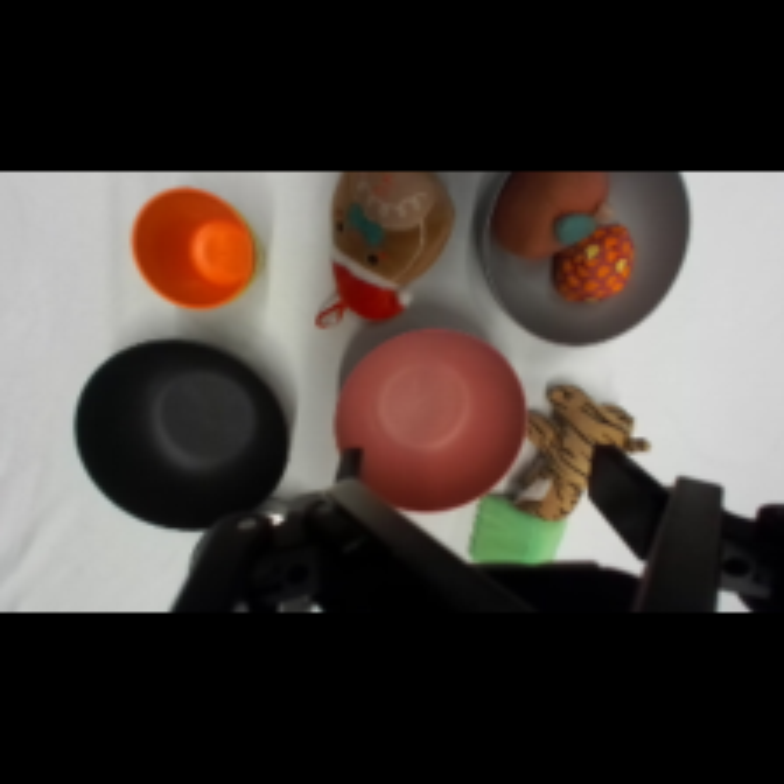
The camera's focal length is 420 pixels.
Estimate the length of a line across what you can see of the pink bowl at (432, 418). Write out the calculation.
Physical span ≈ 17.3 cm
Opposite edges: (337, 420), (523, 420)
Apparent span = 523 − 337 = 186 px
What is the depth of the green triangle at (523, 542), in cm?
43.0
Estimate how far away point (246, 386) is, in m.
0.411
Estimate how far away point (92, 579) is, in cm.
45.5
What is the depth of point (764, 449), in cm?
49.6
